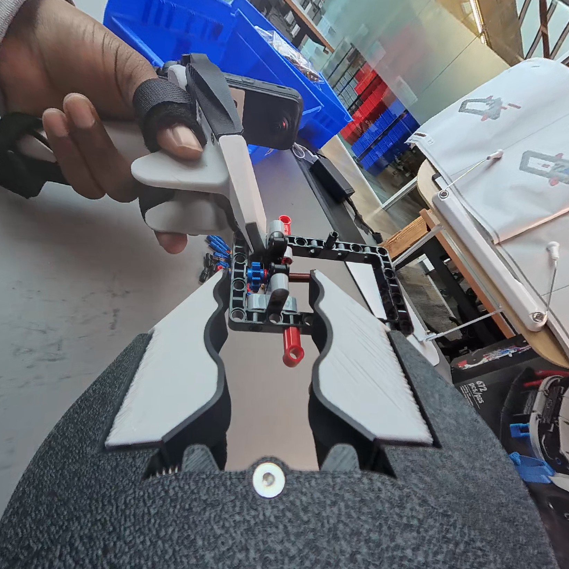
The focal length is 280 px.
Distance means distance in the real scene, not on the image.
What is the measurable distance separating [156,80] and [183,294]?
0.463ft

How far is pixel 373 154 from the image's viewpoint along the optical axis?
4819 mm

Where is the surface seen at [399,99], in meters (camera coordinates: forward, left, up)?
(4.271, -1.630, 2.618)

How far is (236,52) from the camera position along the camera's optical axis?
1.741 feet

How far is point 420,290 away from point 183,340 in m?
3.480

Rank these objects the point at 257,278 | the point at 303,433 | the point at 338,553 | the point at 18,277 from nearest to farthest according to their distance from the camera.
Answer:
the point at 338,553 < the point at 257,278 < the point at 18,277 < the point at 303,433

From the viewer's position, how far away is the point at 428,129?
0.467 m

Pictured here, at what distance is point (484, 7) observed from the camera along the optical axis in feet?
13.195

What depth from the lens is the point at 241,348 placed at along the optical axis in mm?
238

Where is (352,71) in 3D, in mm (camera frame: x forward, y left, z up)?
(4927, -1096, 3489)

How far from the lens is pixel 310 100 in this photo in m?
0.538

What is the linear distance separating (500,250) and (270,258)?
14.40 inches

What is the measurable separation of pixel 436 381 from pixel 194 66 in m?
0.191

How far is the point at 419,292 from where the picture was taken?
3099mm

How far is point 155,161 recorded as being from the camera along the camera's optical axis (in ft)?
0.480

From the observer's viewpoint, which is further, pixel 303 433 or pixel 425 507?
pixel 303 433

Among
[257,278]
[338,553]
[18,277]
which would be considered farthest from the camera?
[18,277]

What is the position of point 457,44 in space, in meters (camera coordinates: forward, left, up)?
(3.769, -2.123, 2.938)

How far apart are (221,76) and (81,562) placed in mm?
200

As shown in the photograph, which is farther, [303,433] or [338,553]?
[303,433]

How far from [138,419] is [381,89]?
5.656 metres

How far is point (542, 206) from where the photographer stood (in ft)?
1.190

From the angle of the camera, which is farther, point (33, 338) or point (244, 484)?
point (33, 338)
